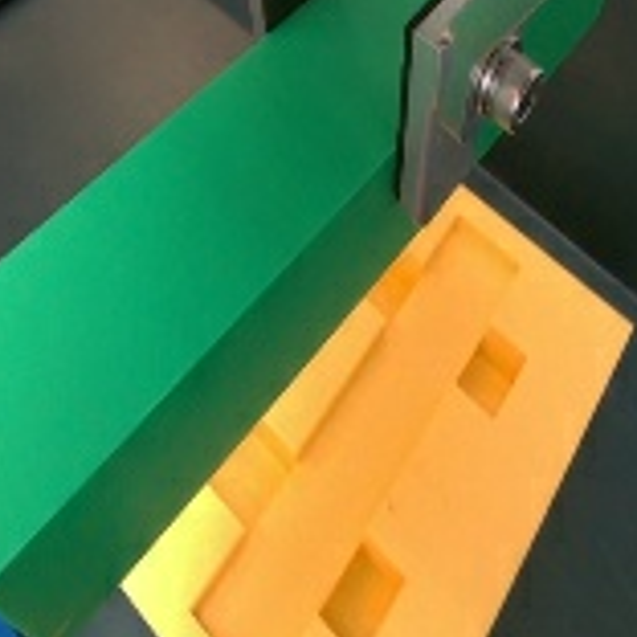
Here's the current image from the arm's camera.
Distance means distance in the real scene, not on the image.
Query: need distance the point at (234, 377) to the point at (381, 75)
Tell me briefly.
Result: Approximately 6.3 cm.
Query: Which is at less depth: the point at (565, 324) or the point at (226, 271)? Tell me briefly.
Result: The point at (226, 271), I think.
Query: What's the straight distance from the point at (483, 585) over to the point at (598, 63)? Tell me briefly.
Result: I get 21.8 cm.
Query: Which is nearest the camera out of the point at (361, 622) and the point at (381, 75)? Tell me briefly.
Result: The point at (381, 75) is nearer.
